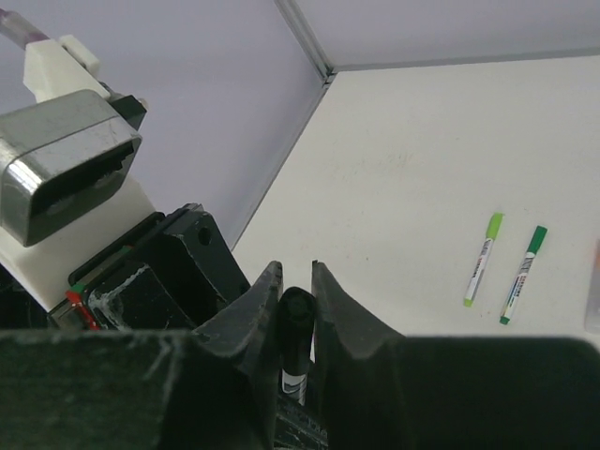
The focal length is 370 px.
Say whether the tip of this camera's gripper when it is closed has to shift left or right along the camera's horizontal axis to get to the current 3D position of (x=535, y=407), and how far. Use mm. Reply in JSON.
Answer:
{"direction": "right", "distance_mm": 21}

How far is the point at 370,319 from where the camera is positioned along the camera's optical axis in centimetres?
8.9

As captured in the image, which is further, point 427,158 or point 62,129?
point 427,158

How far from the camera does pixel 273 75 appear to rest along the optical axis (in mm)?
839

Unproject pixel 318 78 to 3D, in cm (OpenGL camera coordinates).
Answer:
(4.4, 38.9, -94.7)

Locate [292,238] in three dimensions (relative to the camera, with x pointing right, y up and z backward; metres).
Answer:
(-0.016, -0.021, -0.694)

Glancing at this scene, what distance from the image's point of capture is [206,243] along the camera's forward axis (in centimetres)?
16.4

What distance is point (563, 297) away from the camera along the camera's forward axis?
43.1cm

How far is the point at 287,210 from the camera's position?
2.422 ft

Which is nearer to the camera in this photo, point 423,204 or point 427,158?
point 423,204

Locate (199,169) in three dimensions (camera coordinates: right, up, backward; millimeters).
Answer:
(-210, 120, -751)

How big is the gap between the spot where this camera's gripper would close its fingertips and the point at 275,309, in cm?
4.9

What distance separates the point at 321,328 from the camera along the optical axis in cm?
8.7

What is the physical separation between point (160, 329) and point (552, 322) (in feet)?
1.50

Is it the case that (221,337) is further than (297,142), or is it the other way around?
(297,142)

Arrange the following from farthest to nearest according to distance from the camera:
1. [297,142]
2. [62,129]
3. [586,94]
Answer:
[297,142]
[586,94]
[62,129]

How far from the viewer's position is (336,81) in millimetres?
874

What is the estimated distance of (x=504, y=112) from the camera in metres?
0.60

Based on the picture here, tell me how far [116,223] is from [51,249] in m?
0.03

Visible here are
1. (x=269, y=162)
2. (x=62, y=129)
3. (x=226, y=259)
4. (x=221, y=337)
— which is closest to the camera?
(x=221, y=337)

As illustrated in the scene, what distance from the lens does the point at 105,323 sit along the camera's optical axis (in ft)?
0.43

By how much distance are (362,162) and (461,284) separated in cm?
30.5

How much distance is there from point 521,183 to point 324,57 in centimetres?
58.9

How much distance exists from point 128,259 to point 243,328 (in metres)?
0.08

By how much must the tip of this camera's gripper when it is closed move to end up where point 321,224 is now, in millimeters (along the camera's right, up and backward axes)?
(38, 23, -526)

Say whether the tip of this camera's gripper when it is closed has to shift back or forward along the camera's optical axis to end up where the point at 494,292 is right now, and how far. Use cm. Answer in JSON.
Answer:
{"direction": "forward", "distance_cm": 32.3}

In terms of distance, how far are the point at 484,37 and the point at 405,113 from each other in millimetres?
189
